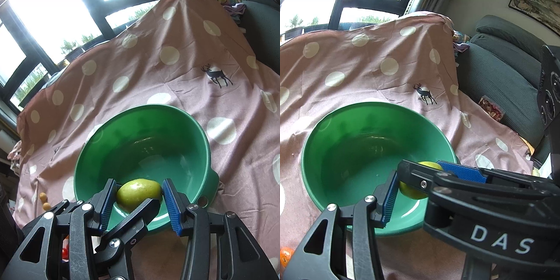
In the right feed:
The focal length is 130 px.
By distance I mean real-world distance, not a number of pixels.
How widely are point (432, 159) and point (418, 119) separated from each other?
2.89 inches

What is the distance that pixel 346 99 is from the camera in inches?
12.29

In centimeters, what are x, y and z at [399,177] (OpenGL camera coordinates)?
(-1.6, -2.9, -9.8)

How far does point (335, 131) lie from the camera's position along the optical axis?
18.2 centimetres

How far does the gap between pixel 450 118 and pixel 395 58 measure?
297 millimetres

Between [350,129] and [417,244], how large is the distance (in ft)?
0.705

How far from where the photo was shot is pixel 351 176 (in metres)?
0.185

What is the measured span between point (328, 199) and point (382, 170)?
107 mm

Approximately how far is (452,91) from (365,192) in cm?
50.1

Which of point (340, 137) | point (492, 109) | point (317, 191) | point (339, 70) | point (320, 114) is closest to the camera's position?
point (317, 191)

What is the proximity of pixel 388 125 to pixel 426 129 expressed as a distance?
7.4 centimetres

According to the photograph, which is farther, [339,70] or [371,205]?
[339,70]

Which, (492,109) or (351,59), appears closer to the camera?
(351,59)

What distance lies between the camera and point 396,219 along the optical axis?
0.158 metres

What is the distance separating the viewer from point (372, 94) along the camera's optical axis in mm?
360

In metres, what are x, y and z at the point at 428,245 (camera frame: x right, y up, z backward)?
(0.011, -0.151, -0.144)

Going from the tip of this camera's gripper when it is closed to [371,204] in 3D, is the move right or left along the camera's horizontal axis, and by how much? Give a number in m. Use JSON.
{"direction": "left", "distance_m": 0.032}

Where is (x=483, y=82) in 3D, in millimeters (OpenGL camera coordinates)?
(295, 271, -527)

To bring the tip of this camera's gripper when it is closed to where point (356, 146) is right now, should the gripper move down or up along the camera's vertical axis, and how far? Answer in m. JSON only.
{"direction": "up", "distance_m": 0.023}

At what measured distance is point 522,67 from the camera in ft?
1.620

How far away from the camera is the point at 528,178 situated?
0.076 m

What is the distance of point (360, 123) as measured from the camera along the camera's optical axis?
222 millimetres

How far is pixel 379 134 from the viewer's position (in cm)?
24.7

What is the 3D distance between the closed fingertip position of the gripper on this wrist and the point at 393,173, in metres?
0.037

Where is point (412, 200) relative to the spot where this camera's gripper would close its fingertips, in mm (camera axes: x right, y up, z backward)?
(-16, -57, -56)

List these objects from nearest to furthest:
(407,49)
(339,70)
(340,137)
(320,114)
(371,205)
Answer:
(371,205) → (340,137) → (320,114) → (339,70) → (407,49)

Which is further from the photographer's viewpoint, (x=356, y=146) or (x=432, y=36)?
(x=432, y=36)
